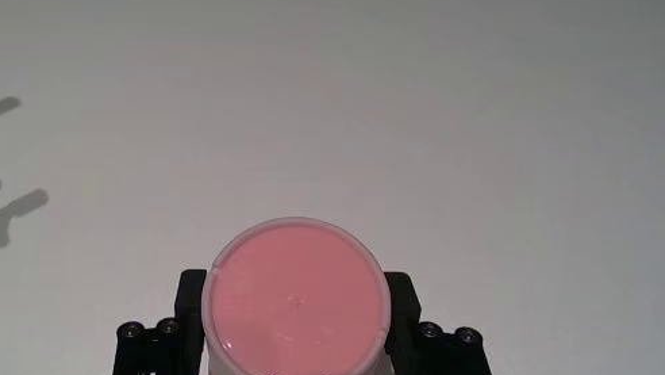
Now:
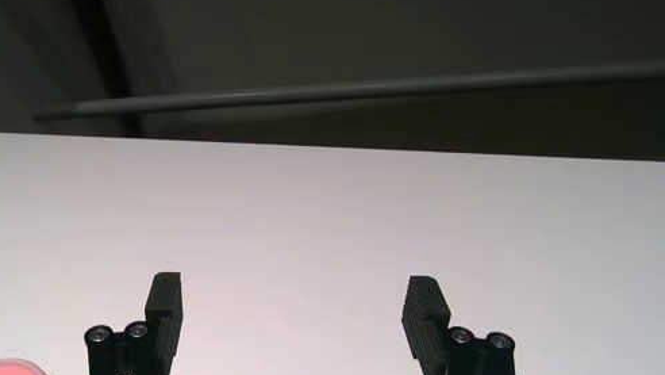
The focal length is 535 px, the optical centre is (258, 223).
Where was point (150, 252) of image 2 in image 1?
[373, 90]
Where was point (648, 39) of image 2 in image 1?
out of view
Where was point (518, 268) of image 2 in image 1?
out of view
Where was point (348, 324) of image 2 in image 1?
[642, 234]
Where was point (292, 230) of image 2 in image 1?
[564, 93]
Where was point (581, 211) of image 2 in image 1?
out of view
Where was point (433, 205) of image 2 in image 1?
out of view
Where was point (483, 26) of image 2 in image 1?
out of view
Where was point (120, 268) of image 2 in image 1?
[336, 105]
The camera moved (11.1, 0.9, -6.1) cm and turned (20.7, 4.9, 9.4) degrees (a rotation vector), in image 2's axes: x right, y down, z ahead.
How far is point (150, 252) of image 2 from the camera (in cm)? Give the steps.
Same point in image 1: (373, 90)
Lens distortion: small
With the camera's turn undone = (373, 90) rotated by (-20.7, -4.9, -9.4) degrees = (316, 273)
Disparity in x = 316 - 150 = 166 px
Pixels from centre = 316 - 258 = 58 px
Depth = (focal length * move right - pixels from centre * move ahead) / disparity = (535 * 11.1 - 58 * (-6.1)) / 166 = (5938.5 - (-353.8)) / 166 = 6292.3 / 166 = 37.9 cm
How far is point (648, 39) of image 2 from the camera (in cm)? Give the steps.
Same point in image 1: out of view, so can't triangulate
Depth by eye ~ 79.2 cm
